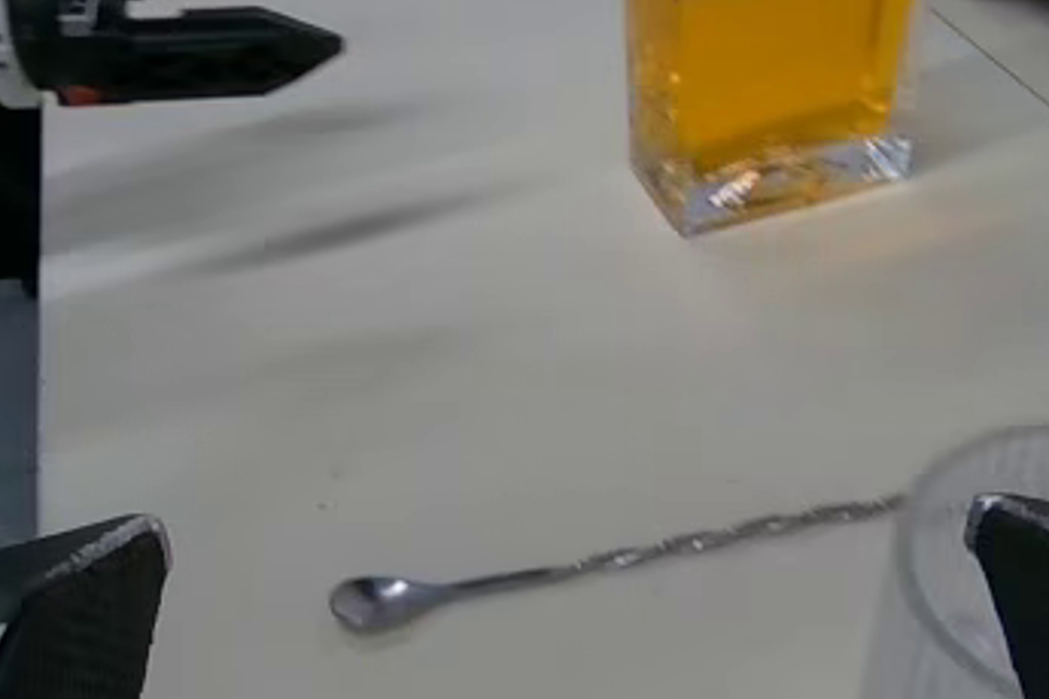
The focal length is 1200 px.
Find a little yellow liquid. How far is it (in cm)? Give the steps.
Position in the image: (767, 34)
Edges: (633, 95), (907, 26)
Size in the image = √((907 − 633)² + (95 − 26)²) = 283 px
Real size ≈ 9.1 cm
Depth = focal length × real size / size in the image = 1200 × 9.1 / 283 = 38.6 cm
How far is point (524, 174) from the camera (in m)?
0.463
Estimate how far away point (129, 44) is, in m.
0.370
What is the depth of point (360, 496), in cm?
35.3
